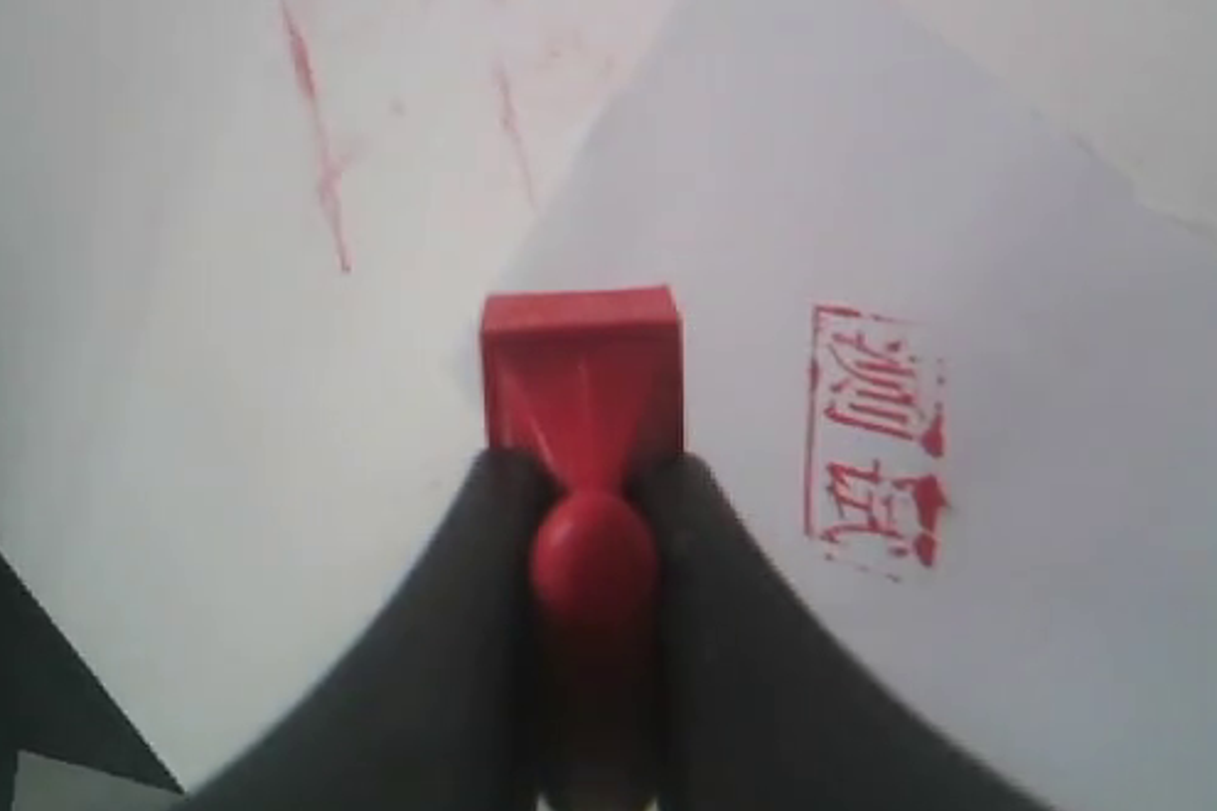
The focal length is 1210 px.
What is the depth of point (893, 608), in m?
0.178
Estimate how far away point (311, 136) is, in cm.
22.3
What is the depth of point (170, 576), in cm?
26.8
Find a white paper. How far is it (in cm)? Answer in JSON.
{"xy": [1132, 625], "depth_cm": 16.0}
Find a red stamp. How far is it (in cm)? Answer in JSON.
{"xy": [876, 502], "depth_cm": 17.6}
